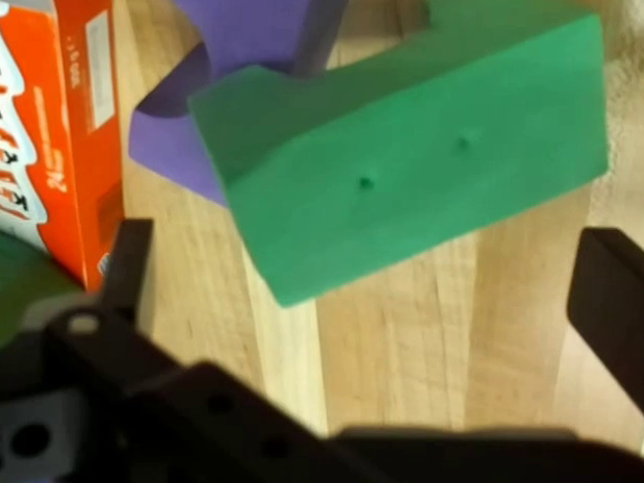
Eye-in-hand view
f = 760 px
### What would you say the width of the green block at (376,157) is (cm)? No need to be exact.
4

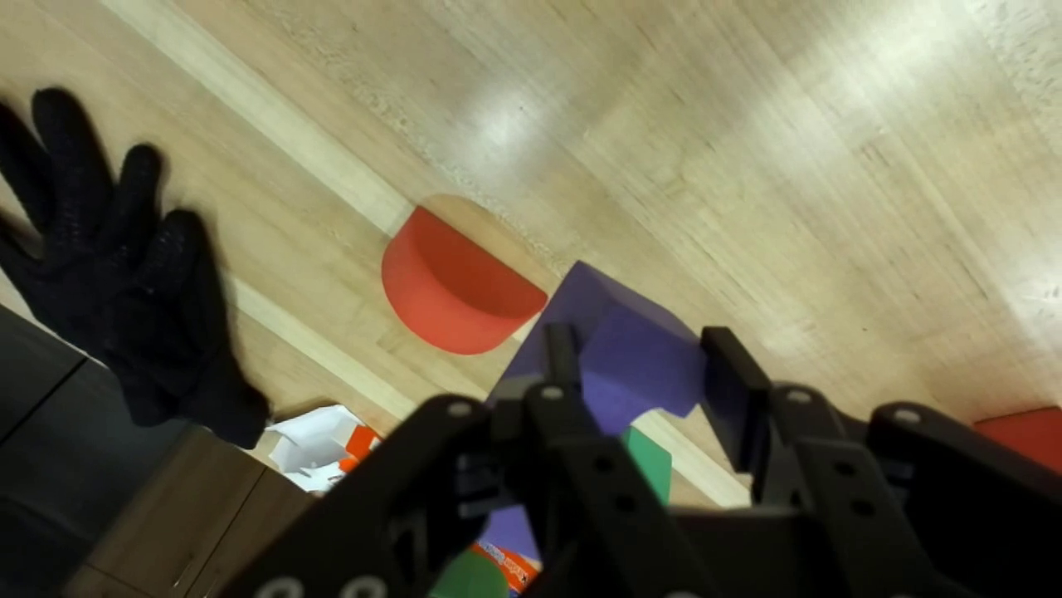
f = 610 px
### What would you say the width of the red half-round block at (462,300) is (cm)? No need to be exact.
5

